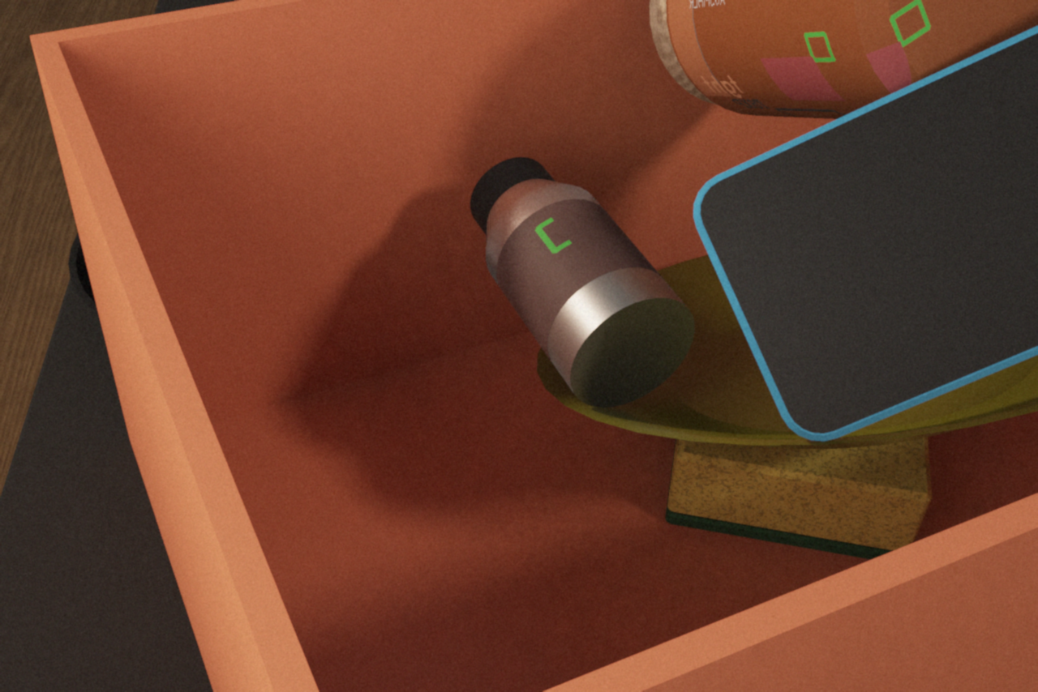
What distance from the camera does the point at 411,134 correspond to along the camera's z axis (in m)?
0.427

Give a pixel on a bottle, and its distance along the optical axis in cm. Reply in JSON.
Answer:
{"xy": [580, 284], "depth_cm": 36.1}

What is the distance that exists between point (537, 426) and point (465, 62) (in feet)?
0.473

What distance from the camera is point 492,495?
0.451 meters

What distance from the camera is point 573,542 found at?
0.437m

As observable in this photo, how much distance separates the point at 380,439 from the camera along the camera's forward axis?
470 mm

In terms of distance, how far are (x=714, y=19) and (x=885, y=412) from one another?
141mm

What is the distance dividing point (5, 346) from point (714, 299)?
4.472 ft

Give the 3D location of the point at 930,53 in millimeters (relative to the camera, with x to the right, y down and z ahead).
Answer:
(107, -76, 318)

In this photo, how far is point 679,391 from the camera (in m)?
0.415

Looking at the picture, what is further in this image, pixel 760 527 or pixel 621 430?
pixel 621 430

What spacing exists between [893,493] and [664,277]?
13.0 centimetres

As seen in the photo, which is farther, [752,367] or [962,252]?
[752,367]

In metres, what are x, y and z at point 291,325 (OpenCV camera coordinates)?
(-0.085, -0.008, 0.459)

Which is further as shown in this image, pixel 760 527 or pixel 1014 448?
pixel 1014 448

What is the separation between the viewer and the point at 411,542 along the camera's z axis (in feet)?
1.423

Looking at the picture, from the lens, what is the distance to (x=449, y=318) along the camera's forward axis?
0.494m

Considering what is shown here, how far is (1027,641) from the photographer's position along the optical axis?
0.272m
